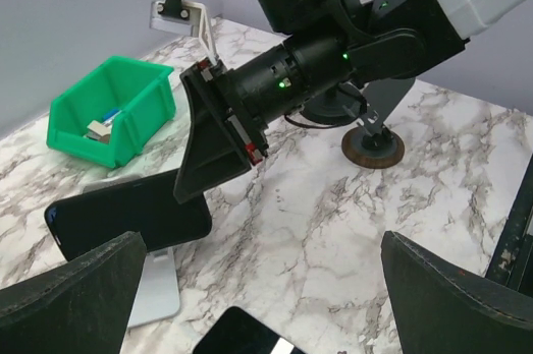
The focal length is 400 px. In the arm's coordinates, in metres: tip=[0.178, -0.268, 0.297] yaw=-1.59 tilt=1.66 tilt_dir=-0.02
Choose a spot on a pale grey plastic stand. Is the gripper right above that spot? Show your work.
Pale grey plastic stand: pixel (158, 293)
Going straight down, the gripper lands: below the picture
Gap right in the picture ~ -0.135 m
Gap up in the picture ~ 0.139 m
Picture right, in the arm's axes = (cos(yaw), sin(yaw)) = (cos(-1.59), sin(-1.59)) = (-0.019, -1.000)
Picture up, in the arm's axes = (-sin(yaw), cos(yaw)) = (1.000, -0.019)
Move = gap right * picture right + gap up * picture up = -0.135 * (-0.019, -1.000) + 0.139 * (1.000, -0.019) = (0.142, 0.132) m
Target = tip + move = (0.178, -0.268) + (0.142, 0.132) = (0.320, -0.136) m
Distance to move = sqrt(0.142**2 + 0.132**2) = 0.194 m
Lined up (within 0.02 m)? 0.194 >= 0.02, so no
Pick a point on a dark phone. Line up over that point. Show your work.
Dark phone: pixel (86, 221)
Going straight down, the gripper lands: below the picture
Gap right in the picture ~ -0.184 m
Gap up in the picture ~ 0.157 m
Picture right, in the arm's axes = (cos(yaw), sin(yaw)) = (cos(-1.59), sin(-1.59)) = (-0.019, -1.000)
Picture up, in the arm's axes = (-sin(yaw), cos(yaw)) = (1.000, -0.019)
Move = gap right * picture right + gap up * picture up = -0.184 * (-0.019, -1.000) + 0.157 * (1.000, -0.019) = (0.160, 0.181) m
Target = tip + move = (0.178, -0.268) + (0.160, 0.181) = (0.338, -0.087) m
Distance to move = sqrt(0.160**2 + 0.181**2) = 0.242 m
Lined up before moving (within 0.02 m)? 0.242 >= 0.02, so no
